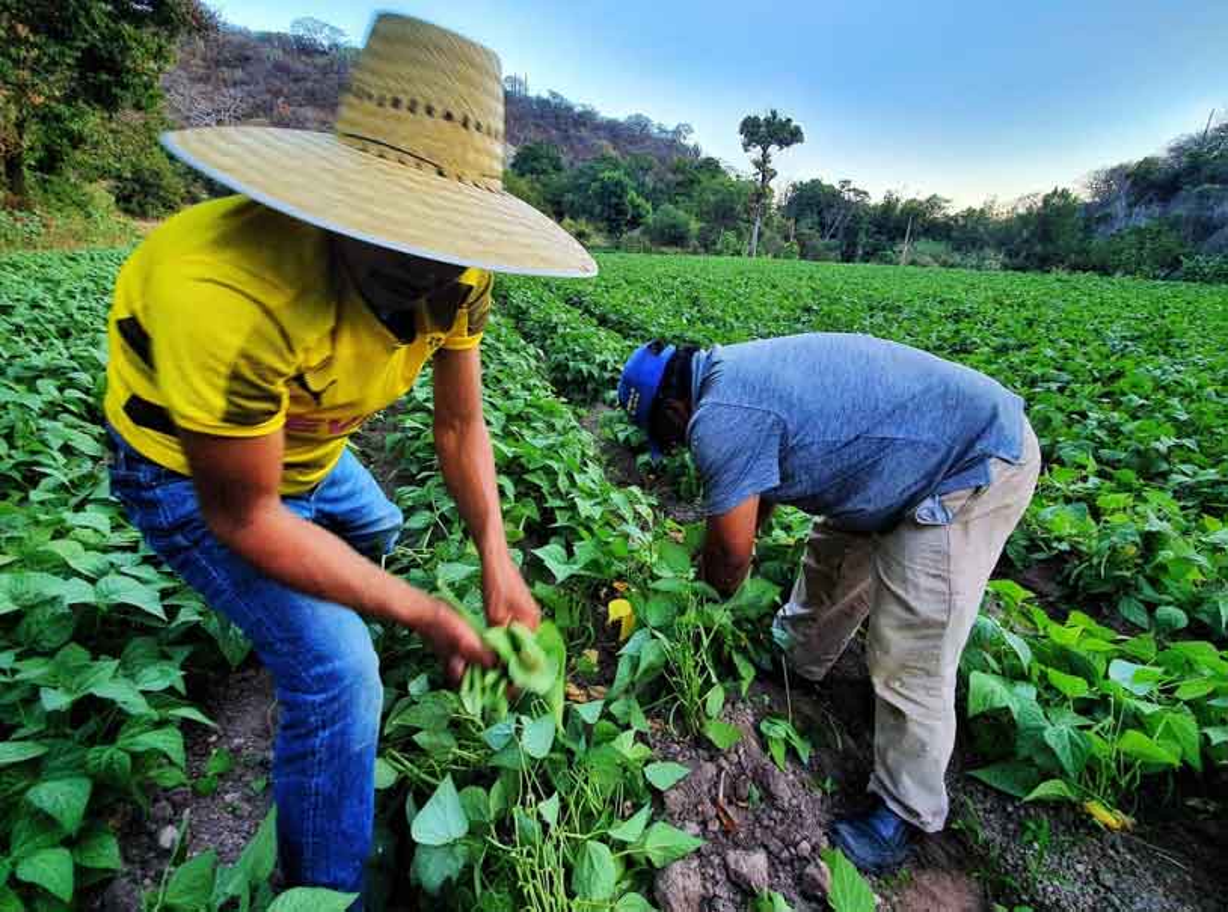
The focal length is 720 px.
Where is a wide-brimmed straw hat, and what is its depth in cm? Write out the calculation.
Location: (400, 159)
Opposite edges: (165, 134), (596, 267)
Apparent span = sqrt((596 - 165)^2 + (267 - 134)^2) = 451 px
Physical span: about 53.6 cm
Distance = focal length * physical span / apparent span = 720 * 53.6 / 451 = 85.6 cm
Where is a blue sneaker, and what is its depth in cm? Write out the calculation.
Location: (875, 840)
Opposite edges: (831, 837), (911, 843)
Apparent span = sqrt((911 - 831)^2 + (843 - 837)^2) = 80 px
Physical span: about 15.7 cm
Distance = focal length * physical span / apparent span = 720 * 15.7 / 80 = 141.3 cm
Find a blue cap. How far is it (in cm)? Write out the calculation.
Location: (643, 385)
Opposite edges: (649, 342), (653, 457)
Apparent span = sqrt((653 - 649)^2 + (457 - 342)^2) = 115 px
Physical span: about 22.9 cm
Distance = focal length * physical span / apparent span = 720 * 22.9 / 115 = 143.4 cm
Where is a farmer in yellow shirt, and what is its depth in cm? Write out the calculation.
Location: (305, 377)
Opposite edges: (287, 878), (383, 15)
Apparent span = sqrt((383 - 287)^2 + (878 - 15)^2) = 868 px
Physical span: about 108.3 cm
Distance = focal length * physical span / apparent span = 720 * 108.3 / 868 = 89.8 cm
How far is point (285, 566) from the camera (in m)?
0.895
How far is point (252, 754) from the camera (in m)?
1.406
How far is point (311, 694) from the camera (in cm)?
98.9
